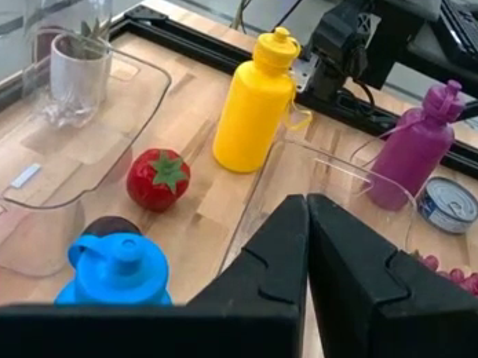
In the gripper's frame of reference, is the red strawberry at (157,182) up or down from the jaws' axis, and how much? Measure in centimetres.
15.2 centimetres down
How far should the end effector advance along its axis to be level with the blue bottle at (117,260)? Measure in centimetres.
8.9 centimetres
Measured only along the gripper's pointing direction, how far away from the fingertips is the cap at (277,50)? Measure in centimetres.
40.6 centimetres
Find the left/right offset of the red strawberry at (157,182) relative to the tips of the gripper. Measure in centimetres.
12.4 centimetres to the left
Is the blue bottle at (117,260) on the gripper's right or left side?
left
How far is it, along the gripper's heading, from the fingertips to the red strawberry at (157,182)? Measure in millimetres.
321 millimetres
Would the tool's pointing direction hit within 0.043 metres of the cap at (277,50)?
yes
